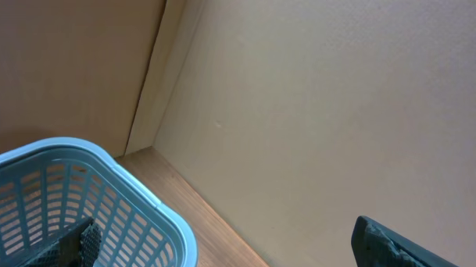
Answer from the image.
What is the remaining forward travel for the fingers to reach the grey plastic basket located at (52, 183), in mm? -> 279 millimetres
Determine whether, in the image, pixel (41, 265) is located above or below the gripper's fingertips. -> Below
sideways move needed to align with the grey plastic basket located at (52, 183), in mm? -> Left 294 millimetres
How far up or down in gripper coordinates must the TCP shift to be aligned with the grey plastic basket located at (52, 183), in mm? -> Down 179 millimetres
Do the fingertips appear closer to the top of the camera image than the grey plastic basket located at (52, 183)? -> No
